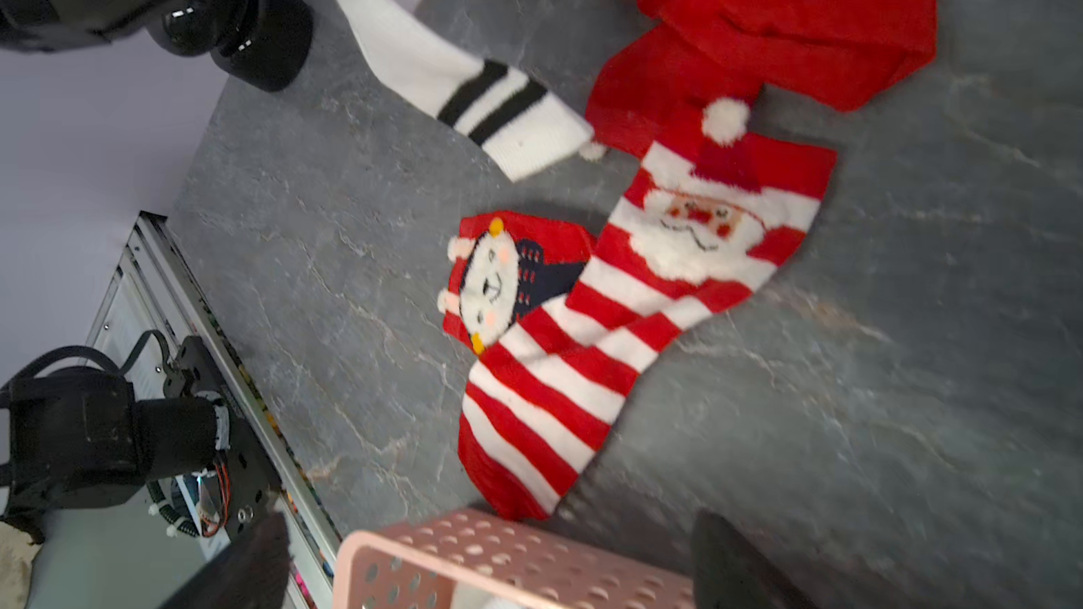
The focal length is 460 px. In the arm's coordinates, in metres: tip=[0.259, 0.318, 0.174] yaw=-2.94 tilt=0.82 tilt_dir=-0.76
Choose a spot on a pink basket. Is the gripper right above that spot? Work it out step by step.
Pink basket: pixel (626, 603)
Where the gripper would land: (658, 444)
Offset right in the image ~ -0.003 m
Offset up in the image ~ -0.048 m
Image right, in the arm's axes = (cos(yaw), sin(yaw)) = (cos(-2.94), sin(-2.94)) = (-0.980, -0.200)
Image up, in the arm's axes = (-sin(yaw), cos(yaw)) = (0.200, -0.980)
Move = offset right * image right + offset up * image up = -0.003 * (-0.980, -0.200) + (-0.048) * (0.200, -0.980) = (-0.007, 0.048) m
Goal = tip + move = (0.259, 0.318) + (-0.007, 0.048) = (0.252, 0.366) m
Length of the move = sqrt((-0.007)**2 + 0.048**2) = 0.049 m
Lined up (within 0.02 m)? 0.049 >= 0.02, so no
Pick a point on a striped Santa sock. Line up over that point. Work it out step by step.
Striped Santa sock: pixel (713, 215)
Where the gripper would land: (658, 444)
Offset right in the image ~ 0.034 m
Offset up in the image ~ 0.101 m
Image right, in the arm's axes = (cos(yaw), sin(yaw)) = (cos(-2.94), sin(-2.94)) = (-0.980, -0.200)
Image up, in the arm's axes = (-sin(yaw), cos(yaw)) = (0.200, -0.980)
Move = offset right * image right + offset up * image up = 0.034 * (-0.980, -0.200) + 0.101 * (0.200, -0.980) = (-0.013, -0.106) m
Goal = tip + move = (0.259, 0.318) + (-0.013, -0.106) = (0.246, 0.212) m
Length of the move = sqrt((-0.013)**2 + (-0.106)**2) = 0.107 m
Lined up before the move (within 0.02 m)? 0.107 >= 0.02, so no
